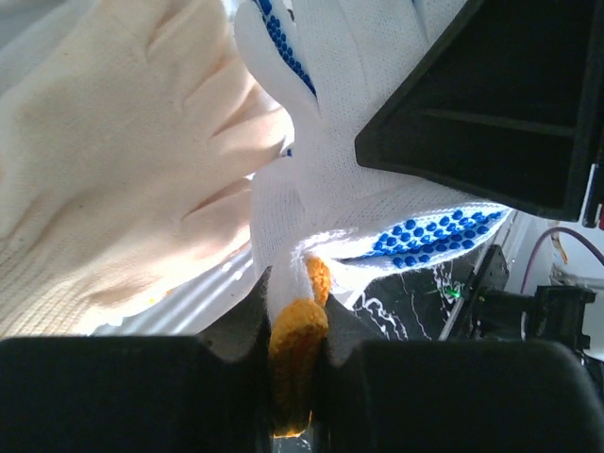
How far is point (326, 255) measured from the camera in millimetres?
123

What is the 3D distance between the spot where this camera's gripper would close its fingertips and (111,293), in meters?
0.086

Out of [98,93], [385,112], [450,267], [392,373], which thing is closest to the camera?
[392,373]

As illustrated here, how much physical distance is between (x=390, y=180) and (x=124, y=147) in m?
0.119

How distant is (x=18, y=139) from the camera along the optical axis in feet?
0.439

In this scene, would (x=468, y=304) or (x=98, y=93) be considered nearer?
(x=98, y=93)

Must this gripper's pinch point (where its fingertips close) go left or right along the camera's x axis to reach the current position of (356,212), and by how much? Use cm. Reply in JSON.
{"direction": "right", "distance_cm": 2.1}

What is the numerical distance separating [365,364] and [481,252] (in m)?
0.543

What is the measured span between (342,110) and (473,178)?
0.054 metres

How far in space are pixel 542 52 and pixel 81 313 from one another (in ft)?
0.598

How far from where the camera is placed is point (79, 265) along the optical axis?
151 mm

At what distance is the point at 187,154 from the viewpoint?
0.192 metres

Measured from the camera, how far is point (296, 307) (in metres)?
0.084

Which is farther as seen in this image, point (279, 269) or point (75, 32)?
point (75, 32)

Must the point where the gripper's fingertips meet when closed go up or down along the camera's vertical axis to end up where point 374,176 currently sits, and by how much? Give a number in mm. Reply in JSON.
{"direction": "up", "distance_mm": 38}

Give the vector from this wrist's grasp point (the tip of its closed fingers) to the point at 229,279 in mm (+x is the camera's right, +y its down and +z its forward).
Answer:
(-42, 14, 96)

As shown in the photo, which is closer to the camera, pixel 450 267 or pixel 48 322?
pixel 48 322

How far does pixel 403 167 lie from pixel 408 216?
0.064ft

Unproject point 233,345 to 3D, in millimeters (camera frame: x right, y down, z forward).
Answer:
(-12, 23, 73)

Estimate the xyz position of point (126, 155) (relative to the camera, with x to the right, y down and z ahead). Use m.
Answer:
(-0.077, -0.034, 0.169)

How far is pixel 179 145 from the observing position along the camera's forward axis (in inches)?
7.41

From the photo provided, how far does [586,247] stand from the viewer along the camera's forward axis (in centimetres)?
67.4

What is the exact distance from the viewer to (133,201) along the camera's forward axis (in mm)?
172

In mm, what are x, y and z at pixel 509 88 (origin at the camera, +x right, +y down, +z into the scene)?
(59, -39, 100)

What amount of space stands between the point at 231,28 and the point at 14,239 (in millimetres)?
156

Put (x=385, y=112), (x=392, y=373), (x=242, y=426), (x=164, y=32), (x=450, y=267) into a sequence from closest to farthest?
(x=392, y=373)
(x=242, y=426)
(x=385, y=112)
(x=164, y=32)
(x=450, y=267)

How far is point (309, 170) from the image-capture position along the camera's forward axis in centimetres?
14.4
